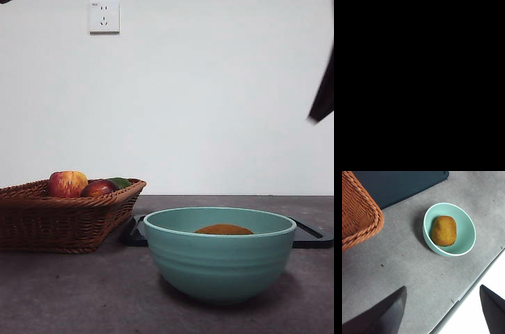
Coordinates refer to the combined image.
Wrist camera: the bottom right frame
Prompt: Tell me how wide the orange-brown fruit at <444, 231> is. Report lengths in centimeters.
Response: 5.3 cm

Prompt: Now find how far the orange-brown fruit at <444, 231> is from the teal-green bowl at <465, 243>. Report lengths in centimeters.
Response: 5.8 cm

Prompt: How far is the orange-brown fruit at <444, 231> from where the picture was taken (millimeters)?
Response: 322 mm

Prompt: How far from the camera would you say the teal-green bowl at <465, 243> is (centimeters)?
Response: 34.3 cm

